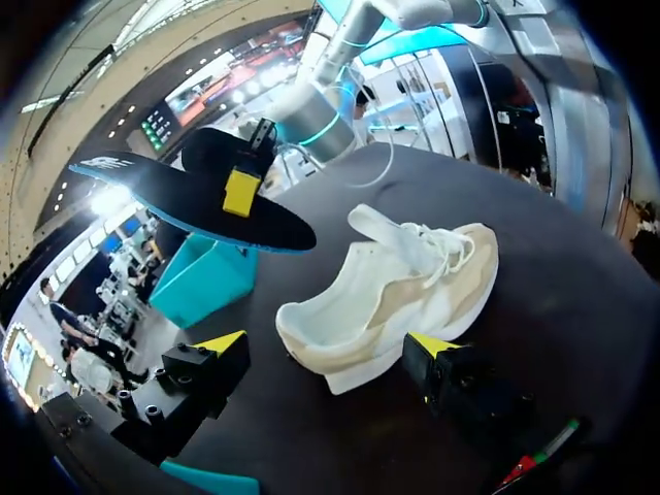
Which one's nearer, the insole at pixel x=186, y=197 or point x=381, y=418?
That's the insole at pixel x=186, y=197.
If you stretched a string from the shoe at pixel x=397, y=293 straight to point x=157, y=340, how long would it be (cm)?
Somewhere around 364.3 centimetres.
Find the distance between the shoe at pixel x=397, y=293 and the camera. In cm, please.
It's about 17.3 centimetres away.
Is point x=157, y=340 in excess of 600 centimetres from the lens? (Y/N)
N
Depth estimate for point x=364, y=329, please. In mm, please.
Point x=364, y=329 sits about 176 millimetres away.
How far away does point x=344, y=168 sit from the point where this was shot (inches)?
Close to 33.3 inches.
